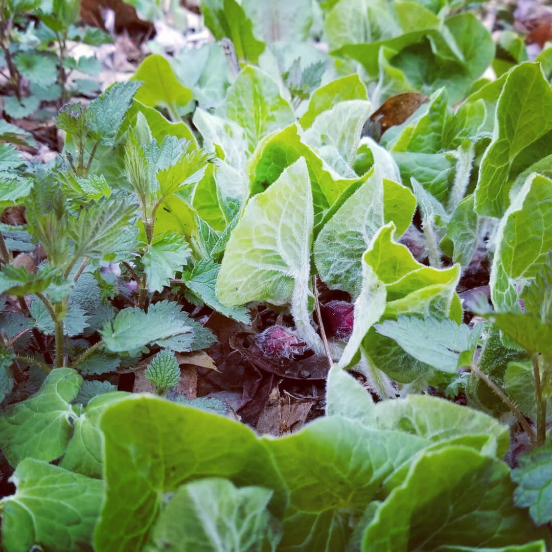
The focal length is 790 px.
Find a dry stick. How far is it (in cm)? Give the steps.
Position in the image: (321, 323)
Opposite edges: (312, 277), (330, 368)
Span in pixels = √((330 - 312)² + (368 - 277)²) = 93 px
Physical span ≈ 4.2 cm
Depth = focal length × physical span / span in pixels = 790 × 4.2 / 93 = 35.7 cm
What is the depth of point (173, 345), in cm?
31.4
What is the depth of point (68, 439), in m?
0.29
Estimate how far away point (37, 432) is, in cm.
29.3
